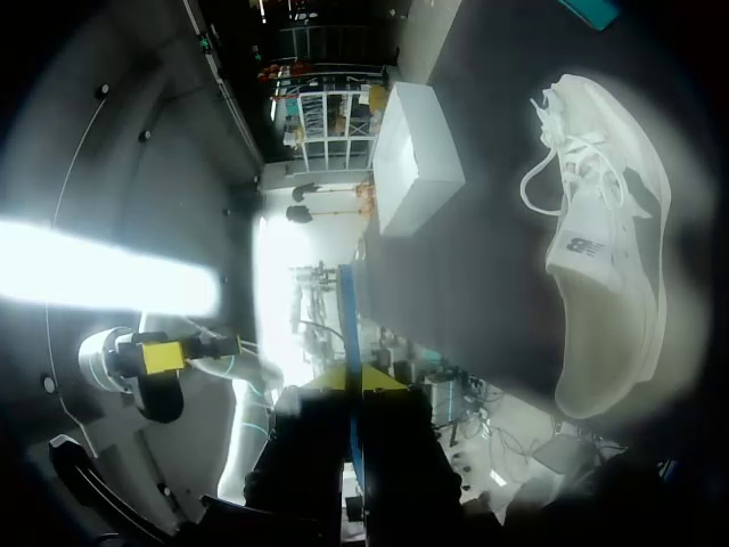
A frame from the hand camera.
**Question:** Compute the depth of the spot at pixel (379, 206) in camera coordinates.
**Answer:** 0.74 m

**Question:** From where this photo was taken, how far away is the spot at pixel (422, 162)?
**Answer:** 0.39 m

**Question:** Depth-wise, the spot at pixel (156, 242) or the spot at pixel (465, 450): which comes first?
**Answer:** The spot at pixel (465, 450)

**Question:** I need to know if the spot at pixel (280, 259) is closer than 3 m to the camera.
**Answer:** No

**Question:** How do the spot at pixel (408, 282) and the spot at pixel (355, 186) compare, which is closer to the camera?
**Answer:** The spot at pixel (408, 282)

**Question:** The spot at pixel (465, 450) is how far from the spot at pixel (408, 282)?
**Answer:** 1.90 m

